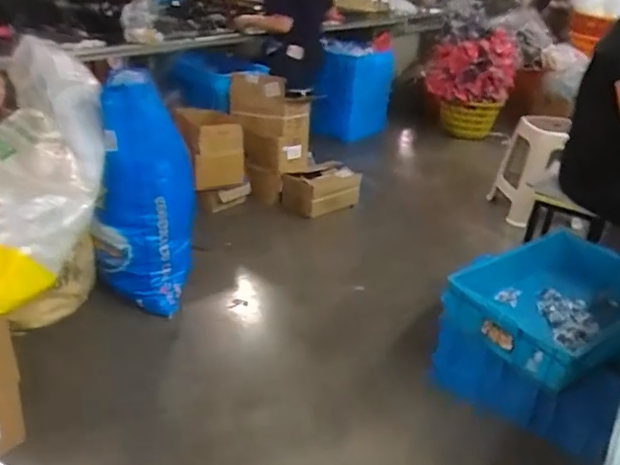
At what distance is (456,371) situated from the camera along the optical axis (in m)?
1.503

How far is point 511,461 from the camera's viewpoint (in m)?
1.437

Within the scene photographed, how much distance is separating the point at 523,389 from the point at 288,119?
4.991 ft

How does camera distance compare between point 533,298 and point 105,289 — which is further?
point 105,289

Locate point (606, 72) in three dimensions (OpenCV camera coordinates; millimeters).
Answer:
(817, -441, 1513)

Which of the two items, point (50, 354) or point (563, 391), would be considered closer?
point (563, 391)

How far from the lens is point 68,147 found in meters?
1.645

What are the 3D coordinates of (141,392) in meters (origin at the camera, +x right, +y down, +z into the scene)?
(-0.559, 0.531, 1.819)

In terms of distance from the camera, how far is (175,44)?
8.308 feet

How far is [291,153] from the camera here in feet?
8.255

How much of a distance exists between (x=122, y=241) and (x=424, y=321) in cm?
98.3

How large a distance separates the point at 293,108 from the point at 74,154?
3.743ft

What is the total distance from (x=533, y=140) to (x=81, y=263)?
2.119m

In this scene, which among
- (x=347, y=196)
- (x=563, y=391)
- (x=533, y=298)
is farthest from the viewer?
(x=347, y=196)

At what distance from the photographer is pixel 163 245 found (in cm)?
181.2

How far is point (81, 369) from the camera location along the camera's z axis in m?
1.809

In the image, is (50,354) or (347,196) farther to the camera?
(347,196)

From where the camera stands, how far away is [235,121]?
241.0cm

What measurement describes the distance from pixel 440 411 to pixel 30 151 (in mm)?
1449

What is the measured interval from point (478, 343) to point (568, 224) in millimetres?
1398

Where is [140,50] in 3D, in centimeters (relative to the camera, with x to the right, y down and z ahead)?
(-76.7, -82.3, 248.2)

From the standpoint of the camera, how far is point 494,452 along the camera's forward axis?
146.0 cm

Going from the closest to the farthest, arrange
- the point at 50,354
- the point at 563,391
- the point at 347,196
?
the point at 563,391 < the point at 50,354 < the point at 347,196
